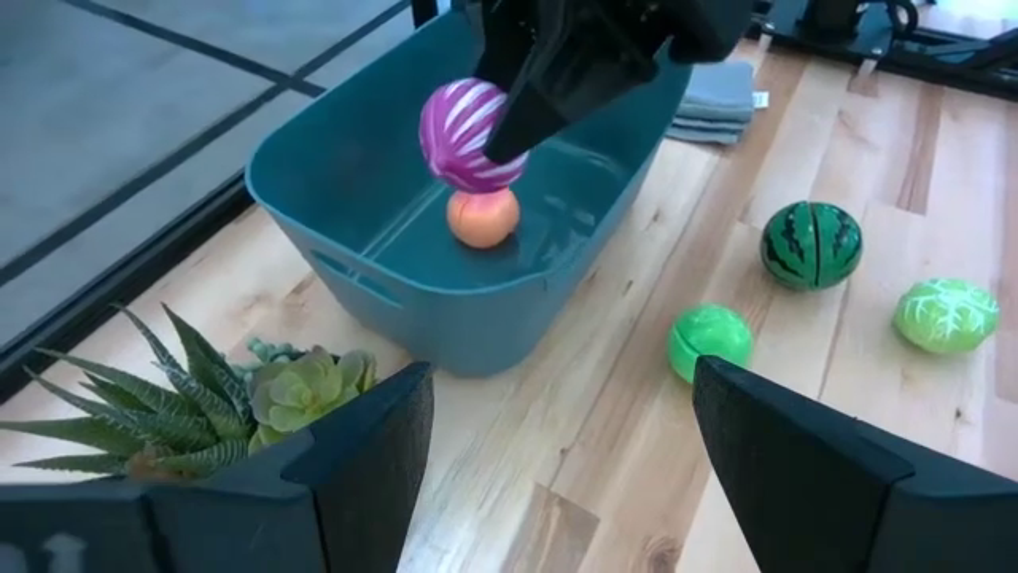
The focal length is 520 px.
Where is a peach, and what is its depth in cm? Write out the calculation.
Position in the image: (482, 215)
Edges: (447, 221), (519, 217)
Apparent size = sqrt((519 - 447)**2 + (221 - 217)**2) = 72 px
Real size ~ 5.3 cm
Distance = focal length * real size / apparent size = 520 * 5.3 / 72 = 38.3 cm
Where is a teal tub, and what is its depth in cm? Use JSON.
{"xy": [476, 311], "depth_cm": 24.6}
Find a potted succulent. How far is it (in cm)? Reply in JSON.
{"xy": [207, 397], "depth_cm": 21.6}
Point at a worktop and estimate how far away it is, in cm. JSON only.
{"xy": [638, 462], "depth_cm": 30.3}
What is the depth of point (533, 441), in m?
0.312
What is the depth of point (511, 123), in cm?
22.7
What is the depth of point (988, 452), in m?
0.305
